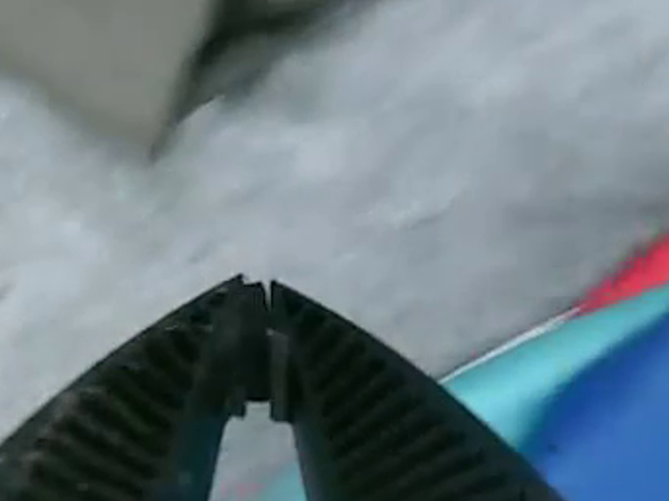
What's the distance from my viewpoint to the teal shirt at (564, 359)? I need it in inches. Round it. 7 inches
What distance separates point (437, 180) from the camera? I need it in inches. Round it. 8 inches
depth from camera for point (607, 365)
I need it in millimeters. 174 millimeters
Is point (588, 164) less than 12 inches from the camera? yep
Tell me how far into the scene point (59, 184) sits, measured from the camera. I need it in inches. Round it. 8 inches
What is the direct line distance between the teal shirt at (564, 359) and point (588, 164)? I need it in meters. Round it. 0.05 meters
